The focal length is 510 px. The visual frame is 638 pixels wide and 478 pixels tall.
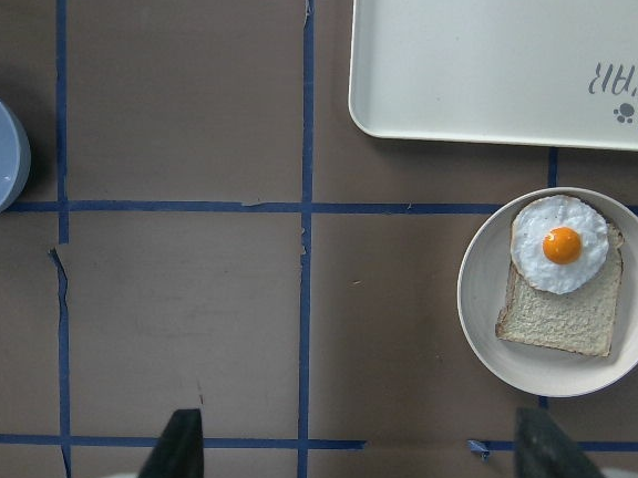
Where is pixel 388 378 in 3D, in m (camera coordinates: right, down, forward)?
(0.070, 0.141, 0.519)

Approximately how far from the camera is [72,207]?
0.511 m

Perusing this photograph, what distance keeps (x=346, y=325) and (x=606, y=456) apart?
0.298 m

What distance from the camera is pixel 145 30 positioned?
50.0cm

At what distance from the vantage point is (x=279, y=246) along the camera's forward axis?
0.511 metres

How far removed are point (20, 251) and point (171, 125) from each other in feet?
0.653

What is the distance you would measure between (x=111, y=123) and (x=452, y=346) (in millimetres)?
407

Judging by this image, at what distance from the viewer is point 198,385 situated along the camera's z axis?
0.521 metres

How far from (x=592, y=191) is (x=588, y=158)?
4.6 centimetres

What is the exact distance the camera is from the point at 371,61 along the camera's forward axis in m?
0.498

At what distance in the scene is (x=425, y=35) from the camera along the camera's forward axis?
19.55 inches

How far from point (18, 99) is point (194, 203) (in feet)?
0.666

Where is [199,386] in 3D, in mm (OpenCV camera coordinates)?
(-121, 150, 521)

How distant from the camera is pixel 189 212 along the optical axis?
51.0 centimetres

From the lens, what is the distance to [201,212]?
0.510 metres

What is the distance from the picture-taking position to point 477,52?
1.632 ft

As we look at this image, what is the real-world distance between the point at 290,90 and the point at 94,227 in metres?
0.239

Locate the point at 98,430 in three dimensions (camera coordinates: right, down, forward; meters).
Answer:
(-0.226, 0.197, 0.524)
